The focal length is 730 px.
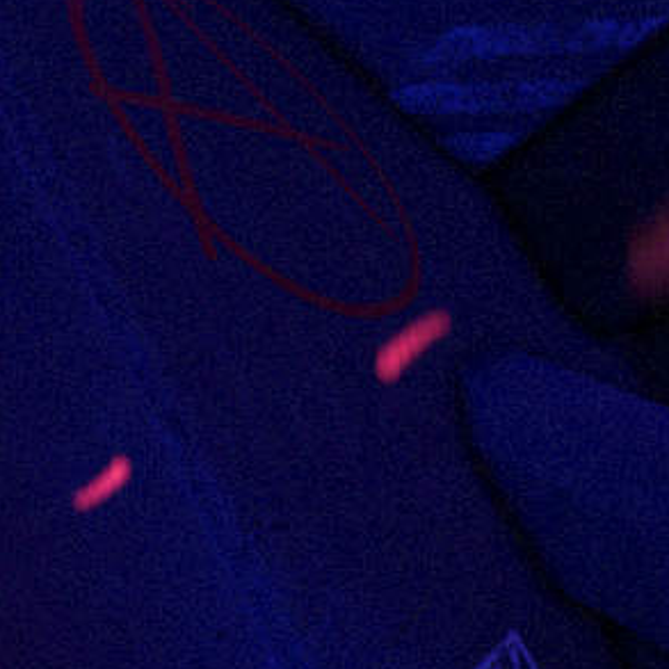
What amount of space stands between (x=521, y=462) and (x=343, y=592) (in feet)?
3.76

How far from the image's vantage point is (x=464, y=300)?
377cm

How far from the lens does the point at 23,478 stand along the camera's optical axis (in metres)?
2.44

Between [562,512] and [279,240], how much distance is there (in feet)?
4.95

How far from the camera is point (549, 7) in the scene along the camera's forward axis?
4.10 meters

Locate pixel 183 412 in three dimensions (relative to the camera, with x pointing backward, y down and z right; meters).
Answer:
(-2.04, 0.23, -0.44)

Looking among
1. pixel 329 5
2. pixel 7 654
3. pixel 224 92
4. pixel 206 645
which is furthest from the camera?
pixel 329 5

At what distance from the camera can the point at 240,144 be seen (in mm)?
3026

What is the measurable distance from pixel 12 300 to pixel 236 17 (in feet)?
6.36

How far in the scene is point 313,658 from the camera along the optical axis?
191cm

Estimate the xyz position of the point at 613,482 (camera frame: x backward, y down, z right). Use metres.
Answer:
(-2.88, 0.58, 1.03)

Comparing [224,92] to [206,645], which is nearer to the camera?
[206,645]

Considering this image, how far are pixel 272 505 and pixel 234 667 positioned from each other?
47cm

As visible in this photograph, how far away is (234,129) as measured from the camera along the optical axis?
10.0ft

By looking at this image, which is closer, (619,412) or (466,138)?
(619,412)

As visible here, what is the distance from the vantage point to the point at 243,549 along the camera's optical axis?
193 centimetres

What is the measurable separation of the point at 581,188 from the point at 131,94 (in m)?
2.85

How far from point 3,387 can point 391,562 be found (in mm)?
1460

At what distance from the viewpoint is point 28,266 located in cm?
225

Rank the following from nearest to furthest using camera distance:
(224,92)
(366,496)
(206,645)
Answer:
(206,645), (366,496), (224,92)

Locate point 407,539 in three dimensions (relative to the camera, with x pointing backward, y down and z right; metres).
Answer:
(-2.47, 0.71, 0.24)

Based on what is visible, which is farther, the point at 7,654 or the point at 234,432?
the point at 7,654

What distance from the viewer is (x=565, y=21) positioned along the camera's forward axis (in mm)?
4145
